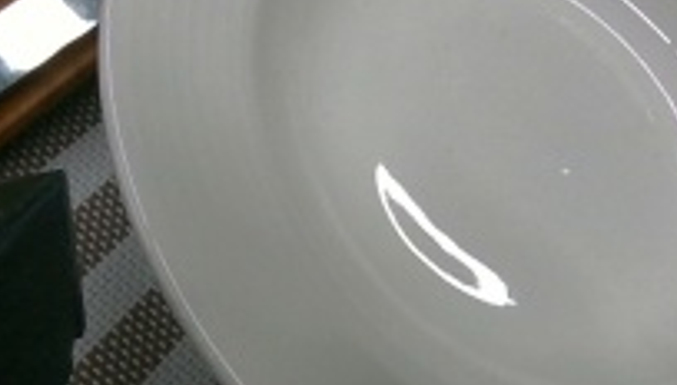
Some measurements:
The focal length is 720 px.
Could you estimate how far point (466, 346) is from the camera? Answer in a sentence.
Its depth is about 6.1 in.
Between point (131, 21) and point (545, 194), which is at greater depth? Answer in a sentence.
Point (545, 194) is the more distant one.
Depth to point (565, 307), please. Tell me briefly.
Roughly 6.8 in.
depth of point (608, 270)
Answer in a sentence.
I'd estimate 7.1 in.
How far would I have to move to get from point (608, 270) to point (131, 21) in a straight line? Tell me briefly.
Best guess: 5.0 in.
